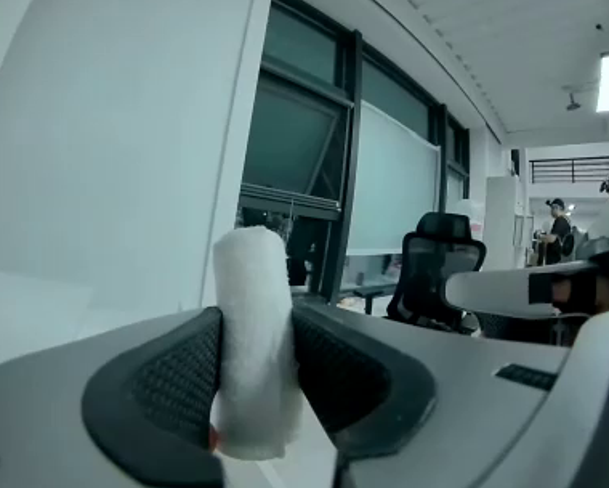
Relative to the camera, the surface at (x=455, y=63) sits at a depth of 6.4 ft.
From the lens, the surface at (x=255, y=214) is about 4.5 ft away.
The distance between the lens and the surface at (x=197, y=111) is 2.5 ft.
The direct distance between the surface at (x=403, y=300) and the surface at (x=258, y=45) works out to 5.2 ft.
Between the surface at (x=255, y=214) and the surface at (x=455, y=63), the distance is 8.4 ft.
Of the surface at (x=403, y=300) and the surface at (x=258, y=45), the camera is closer to the surface at (x=258, y=45).
